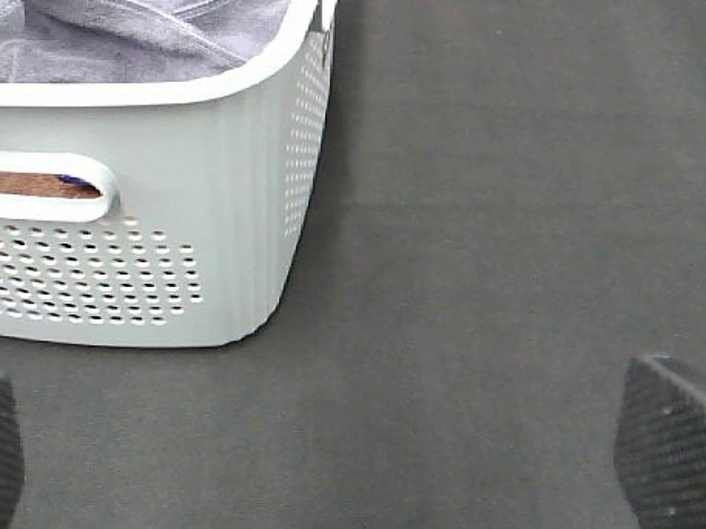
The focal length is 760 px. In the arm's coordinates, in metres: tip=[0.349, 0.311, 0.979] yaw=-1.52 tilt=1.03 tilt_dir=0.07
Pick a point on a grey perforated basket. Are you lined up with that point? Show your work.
Grey perforated basket: pixel (133, 252)
Spot straight below the gripper: below the image
Gap right in the image ≈ -0.078 m
Gap up in the image ≈ 0.141 m
Image right, in the arm's axes = (cos(yaw), sin(yaw)) = (cos(-1.52), sin(-1.52)) = (0.051, -0.999)
Image up, in the arm's axes = (-sin(yaw), cos(yaw)) = (0.999, 0.051)
Move = gap right × image right + gap up × image up = -0.078 × (0.051, -0.999) + 0.141 × (0.999, 0.051) = (0.137, 0.085) m
Target = tip + move = (0.349, 0.311) + (0.137, 0.085) = (0.486, 0.396) m
Length of the move = √(0.137² + 0.085²) = 0.161 m
Lined up (within 0.02 m)? 0.161 ≥ 0.02, so no
